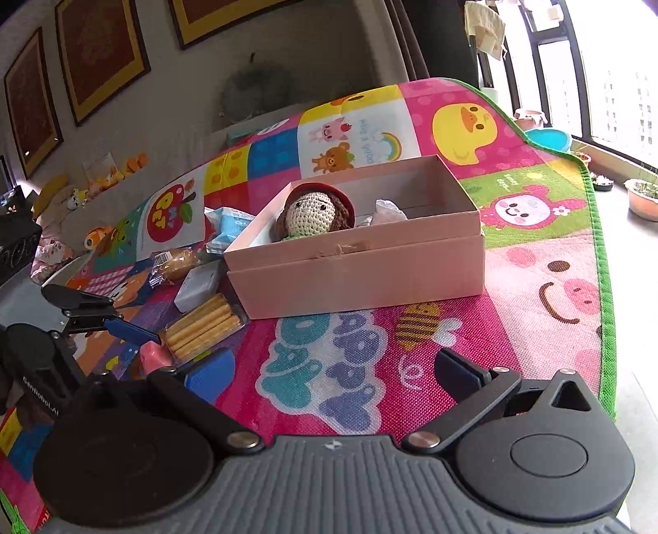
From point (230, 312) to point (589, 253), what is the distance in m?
0.343

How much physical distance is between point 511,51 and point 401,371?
12.848ft

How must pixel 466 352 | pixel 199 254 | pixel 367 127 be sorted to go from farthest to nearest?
pixel 367 127
pixel 199 254
pixel 466 352

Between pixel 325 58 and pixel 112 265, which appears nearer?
pixel 112 265

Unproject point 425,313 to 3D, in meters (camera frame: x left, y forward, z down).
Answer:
(-0.069, 0.221, 0.027)

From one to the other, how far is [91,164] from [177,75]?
33.55 inches

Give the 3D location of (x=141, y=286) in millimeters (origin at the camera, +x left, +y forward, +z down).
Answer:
(315, 436, 14)

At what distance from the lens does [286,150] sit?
51.6 centimetres

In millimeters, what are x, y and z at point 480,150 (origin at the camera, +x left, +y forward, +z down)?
(-247, 441, -214)

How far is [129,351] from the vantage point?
283mm

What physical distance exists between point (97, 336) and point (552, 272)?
1.761 ft

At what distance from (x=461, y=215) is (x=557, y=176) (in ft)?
0.982

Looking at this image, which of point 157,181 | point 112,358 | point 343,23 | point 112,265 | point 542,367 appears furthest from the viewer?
point 157,181

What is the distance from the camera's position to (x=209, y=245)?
1.016ft

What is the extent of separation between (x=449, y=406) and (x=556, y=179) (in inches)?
14.80

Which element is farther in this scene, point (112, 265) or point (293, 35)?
point (293, 35)

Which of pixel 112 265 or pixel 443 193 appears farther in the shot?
pixel 112 265

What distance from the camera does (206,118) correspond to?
1261 millimetres

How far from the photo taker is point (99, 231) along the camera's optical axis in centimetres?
131.4

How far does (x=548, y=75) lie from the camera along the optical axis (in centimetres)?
194.5

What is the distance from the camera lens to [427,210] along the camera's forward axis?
37.0cm

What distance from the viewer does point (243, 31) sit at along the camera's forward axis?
1042 millimetres

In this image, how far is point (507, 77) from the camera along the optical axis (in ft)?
8.677
